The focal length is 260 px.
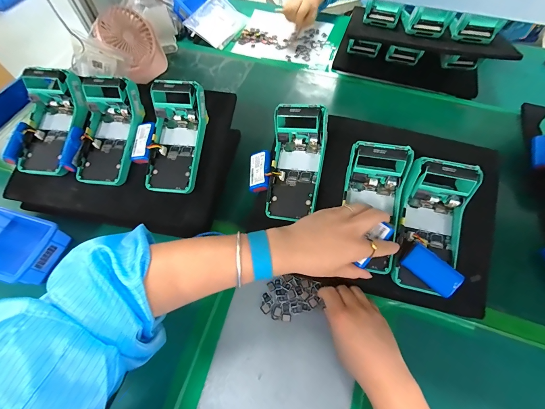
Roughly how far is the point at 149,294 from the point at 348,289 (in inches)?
9.83

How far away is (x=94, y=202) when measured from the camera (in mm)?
415

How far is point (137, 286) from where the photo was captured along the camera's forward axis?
227 mm

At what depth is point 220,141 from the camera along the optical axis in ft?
1.438

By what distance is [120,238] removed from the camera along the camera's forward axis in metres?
0.280

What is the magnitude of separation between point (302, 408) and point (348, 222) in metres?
0.248

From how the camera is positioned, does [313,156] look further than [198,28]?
No

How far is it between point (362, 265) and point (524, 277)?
0.304 meters

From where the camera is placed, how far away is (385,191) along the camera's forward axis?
1.248ft

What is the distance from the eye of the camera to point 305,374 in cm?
35.1

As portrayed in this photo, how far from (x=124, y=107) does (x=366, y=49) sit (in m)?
0.592

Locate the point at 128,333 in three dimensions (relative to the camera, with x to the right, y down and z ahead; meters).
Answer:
(-0.124, 0.111, 0.223)

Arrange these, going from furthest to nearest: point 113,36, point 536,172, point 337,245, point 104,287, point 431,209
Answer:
point 113,36, point 536,172, point 431,209, point 337,245, point 104,287

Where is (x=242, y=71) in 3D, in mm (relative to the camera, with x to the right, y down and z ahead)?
(-75, -328, 636)

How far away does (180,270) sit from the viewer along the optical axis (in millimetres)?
259

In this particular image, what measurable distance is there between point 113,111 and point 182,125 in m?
0.114

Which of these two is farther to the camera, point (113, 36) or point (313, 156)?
point (113, 36)

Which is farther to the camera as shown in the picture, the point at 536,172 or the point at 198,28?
the point at 198,28

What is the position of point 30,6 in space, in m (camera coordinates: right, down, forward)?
(-1.674, -1.365, 1.780)

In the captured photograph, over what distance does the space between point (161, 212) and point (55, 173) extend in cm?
18.5

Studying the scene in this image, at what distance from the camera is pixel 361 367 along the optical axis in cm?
29.0

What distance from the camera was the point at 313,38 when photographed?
0.724 m

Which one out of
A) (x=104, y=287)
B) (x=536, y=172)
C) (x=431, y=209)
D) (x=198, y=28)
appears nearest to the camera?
(x=104, y=287)
